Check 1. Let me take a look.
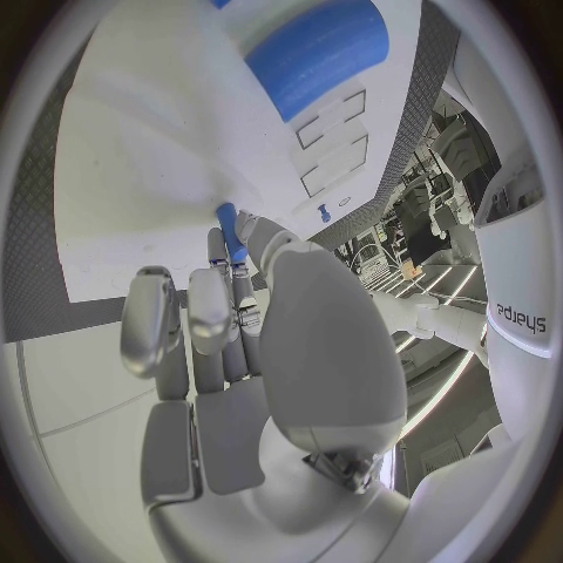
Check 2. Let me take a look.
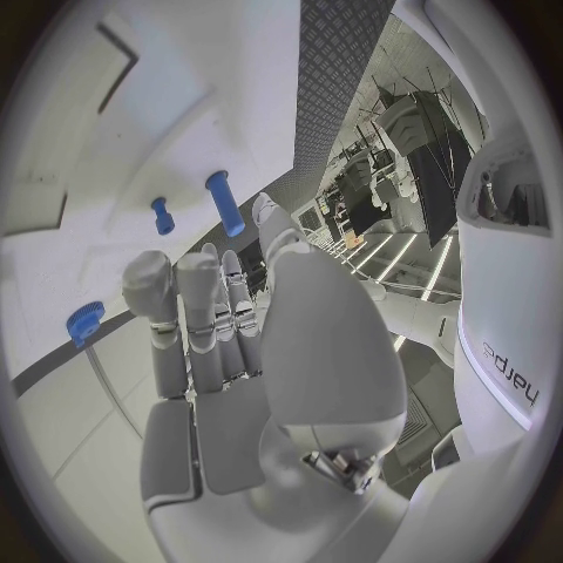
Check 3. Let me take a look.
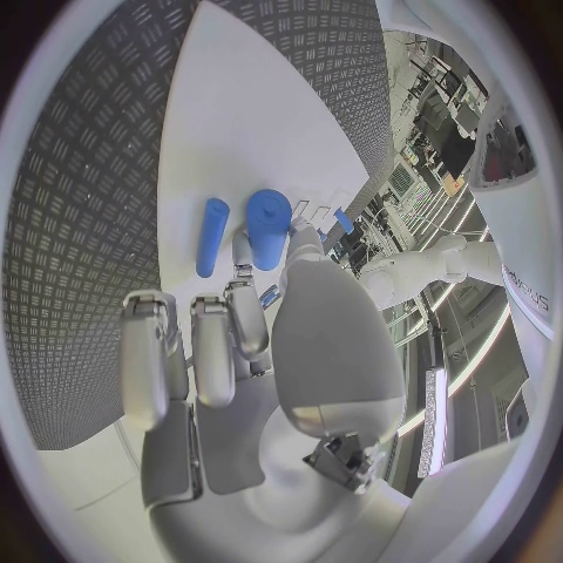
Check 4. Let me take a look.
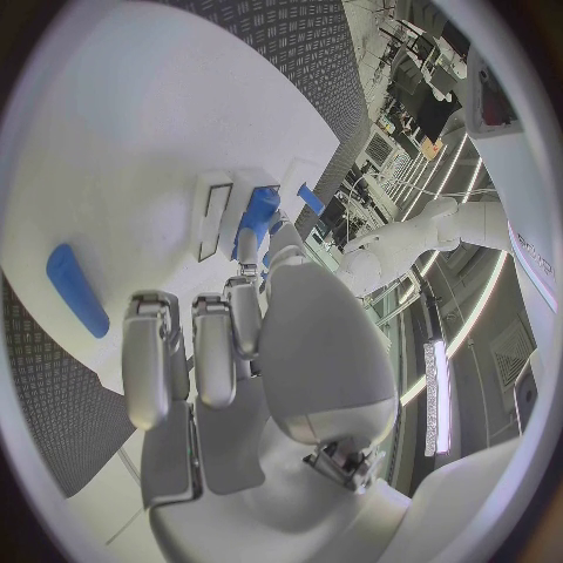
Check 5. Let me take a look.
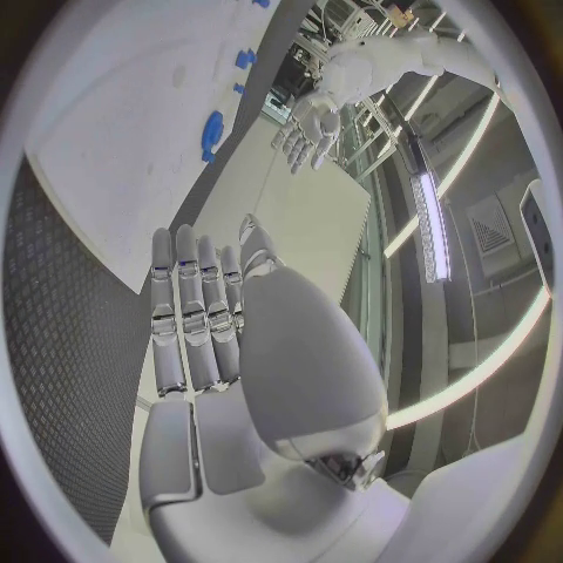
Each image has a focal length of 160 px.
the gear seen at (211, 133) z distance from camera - 21.2 cm
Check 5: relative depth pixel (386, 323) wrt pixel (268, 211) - 95.9 cm
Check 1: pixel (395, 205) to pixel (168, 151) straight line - 296.3 cm
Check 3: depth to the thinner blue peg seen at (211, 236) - 8.8 cm
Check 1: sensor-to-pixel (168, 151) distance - 6.8 cm
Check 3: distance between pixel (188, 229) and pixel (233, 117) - 6.0 cm
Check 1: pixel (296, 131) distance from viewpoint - 9.4 cm
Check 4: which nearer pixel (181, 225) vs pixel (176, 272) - pixel (181, 225)
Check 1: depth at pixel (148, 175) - 7.2 cm
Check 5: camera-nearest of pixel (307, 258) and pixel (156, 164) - pixel (156, 164)
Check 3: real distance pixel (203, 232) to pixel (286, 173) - 7.6 cm
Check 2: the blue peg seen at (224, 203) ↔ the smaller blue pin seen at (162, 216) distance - 4.7 cm
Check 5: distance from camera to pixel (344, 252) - 134.7 cm
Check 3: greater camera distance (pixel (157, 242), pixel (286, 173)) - pixel (286, 173)
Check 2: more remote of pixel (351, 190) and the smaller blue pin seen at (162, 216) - pixel (351, 190)
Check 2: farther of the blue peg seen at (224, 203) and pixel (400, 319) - pixel (400, 319)
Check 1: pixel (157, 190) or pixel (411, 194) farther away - pixel (411, 194)
